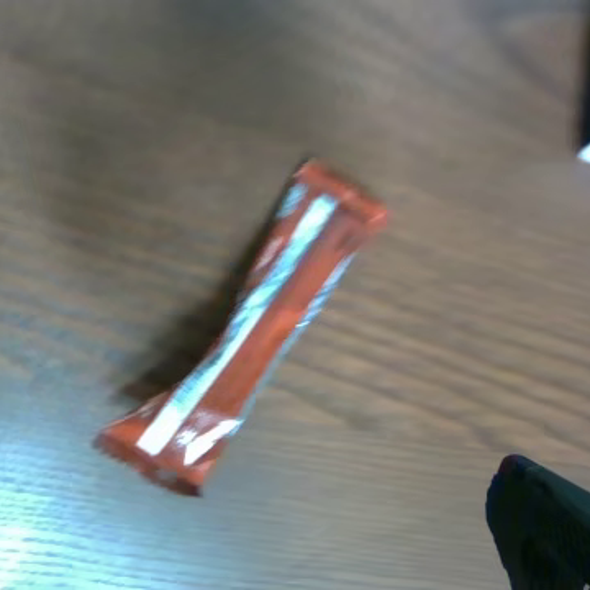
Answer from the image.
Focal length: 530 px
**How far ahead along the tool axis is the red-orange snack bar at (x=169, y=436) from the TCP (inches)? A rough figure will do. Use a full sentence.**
The approach depth from the fingertips to the red-orange snack bar at (x=169, y=436) is about 4 in.

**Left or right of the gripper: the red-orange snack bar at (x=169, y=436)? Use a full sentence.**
The lateral correction needed for the red-orange snack bar at (x=169, y=436) is to the left.

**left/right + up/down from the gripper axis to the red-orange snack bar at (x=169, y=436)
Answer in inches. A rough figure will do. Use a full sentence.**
Aligning the claw with the red-orange snack bar at (x=169, y=436) in the gripper frame takes 1 in to the left and 3 in down.

